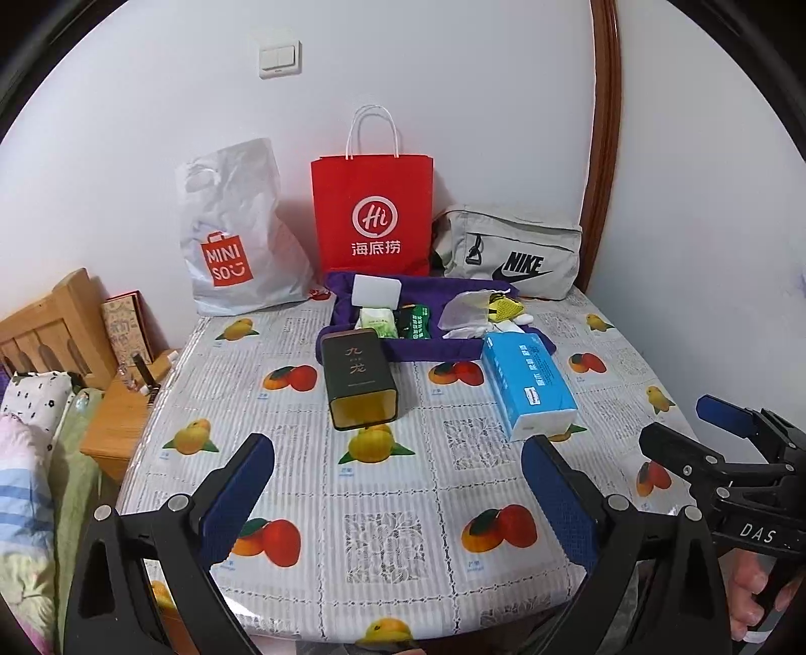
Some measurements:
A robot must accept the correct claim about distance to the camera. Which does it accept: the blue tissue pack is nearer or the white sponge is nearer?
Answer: the blue tissue pack is nearer
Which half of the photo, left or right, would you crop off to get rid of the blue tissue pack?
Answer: right
